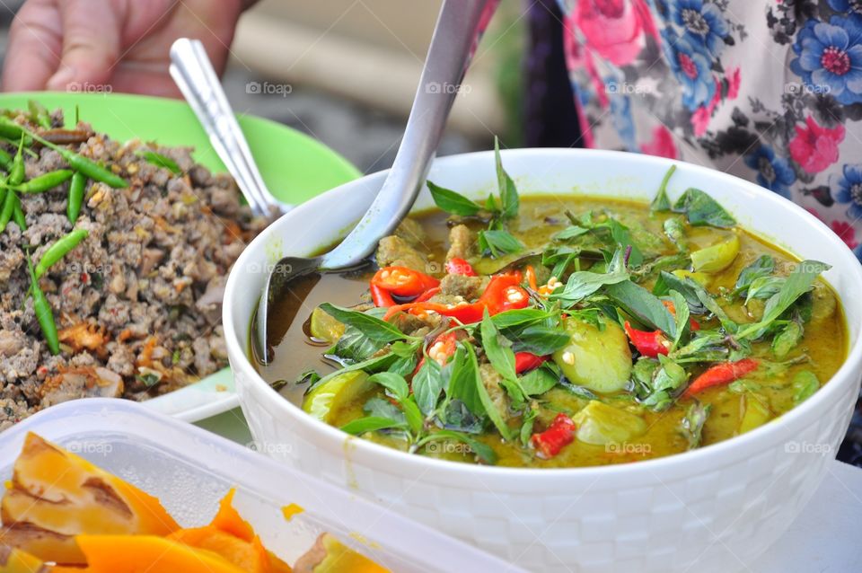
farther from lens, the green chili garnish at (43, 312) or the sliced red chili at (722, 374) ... green chili garnish
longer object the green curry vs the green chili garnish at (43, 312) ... green curry
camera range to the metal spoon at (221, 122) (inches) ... 29.1
